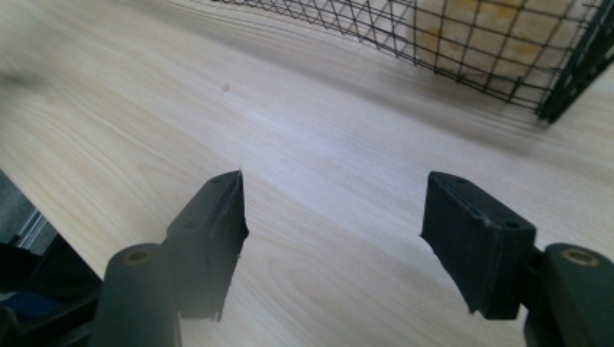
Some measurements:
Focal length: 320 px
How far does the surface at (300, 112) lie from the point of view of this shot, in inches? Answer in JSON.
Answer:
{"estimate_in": 7.8}
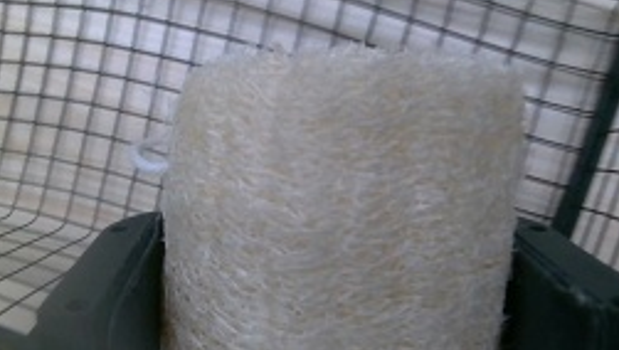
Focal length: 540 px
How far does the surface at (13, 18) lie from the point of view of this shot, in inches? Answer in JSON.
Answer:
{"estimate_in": 8.9}
